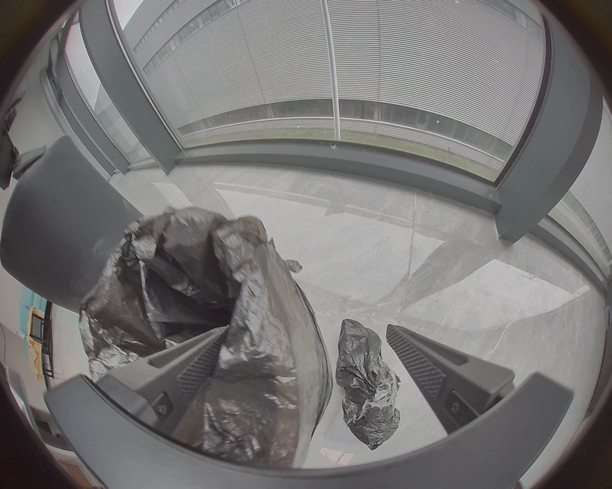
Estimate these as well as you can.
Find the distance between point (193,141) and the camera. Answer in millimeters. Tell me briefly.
The camera is separated from point (193,141) by 668 millimeters.

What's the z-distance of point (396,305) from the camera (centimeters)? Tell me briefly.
Measured from the camera, point (396,305) is 26.9 centimeters away.

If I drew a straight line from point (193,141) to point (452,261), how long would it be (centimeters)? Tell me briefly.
The vector from point (193,141) to point (452,261) has a length of 112.3 centimeters.

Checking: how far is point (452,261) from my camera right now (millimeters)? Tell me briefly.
The estimated depth of point (452,261) from the camera is 282 millimeters.

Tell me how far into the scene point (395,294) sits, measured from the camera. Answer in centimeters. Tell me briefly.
The z-distance from the camera to point (395,294) is 27.9 centimeters.

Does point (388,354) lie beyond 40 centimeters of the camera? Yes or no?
No

